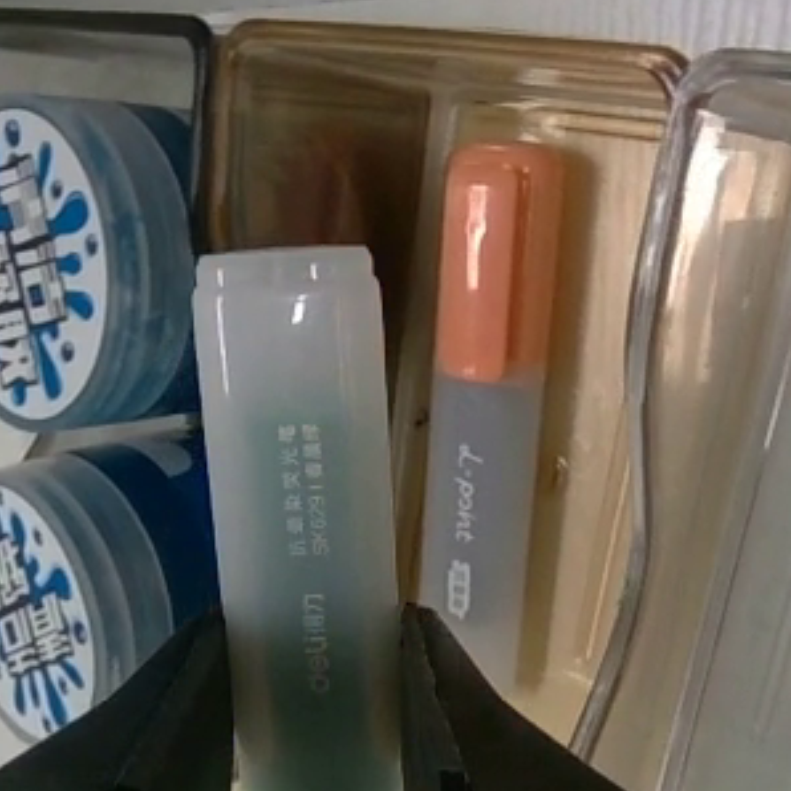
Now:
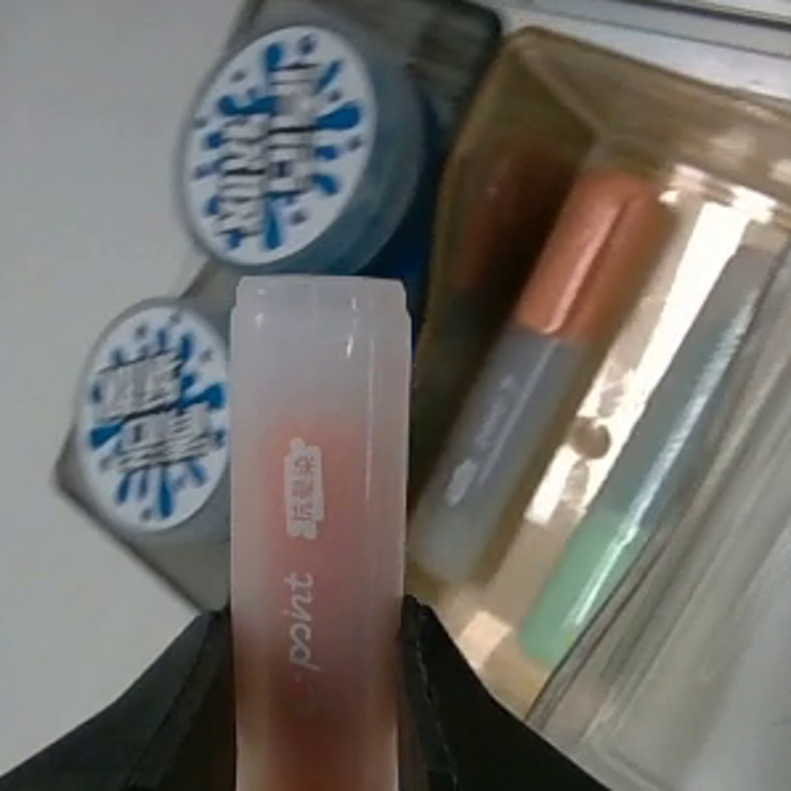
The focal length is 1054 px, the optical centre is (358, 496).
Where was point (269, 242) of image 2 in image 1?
[49, 390]
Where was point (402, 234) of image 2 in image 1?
hidden
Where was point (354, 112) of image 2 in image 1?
[81, 205]
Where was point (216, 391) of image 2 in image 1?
[59, 578]
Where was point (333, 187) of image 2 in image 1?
[87, 305]
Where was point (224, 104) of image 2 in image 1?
out of view
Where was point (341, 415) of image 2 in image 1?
moved
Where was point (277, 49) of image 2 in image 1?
out of view
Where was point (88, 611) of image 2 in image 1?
hidden
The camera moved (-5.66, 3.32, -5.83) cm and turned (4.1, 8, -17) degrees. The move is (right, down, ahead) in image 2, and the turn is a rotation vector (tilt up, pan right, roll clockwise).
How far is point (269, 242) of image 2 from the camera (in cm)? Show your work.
Match in image 1: (49, 390)
Lens distortion: small
Corrected for the turn = (49, 390) rotated by (-4.1, -8, 17) degrees = (-77, 350)
Disparity in x = -77 − 269 = -346 px
Pixels from centre = -77 − 358 = -435 px
Depth = (focal length × move right − pixels from centre × move ahead) ÷ disparity = (1054 × (-5.66) − (-435) × (-5.83)) ÷ (-346) = (-5965.64 − 2536.05) ÷ (-346) = -8501.69 ÷ (-346) = 24.6 cm
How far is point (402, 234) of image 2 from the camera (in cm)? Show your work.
Match in image 1: hidden, so can't triangulate
Estimated depth ≈ 24.7 cm
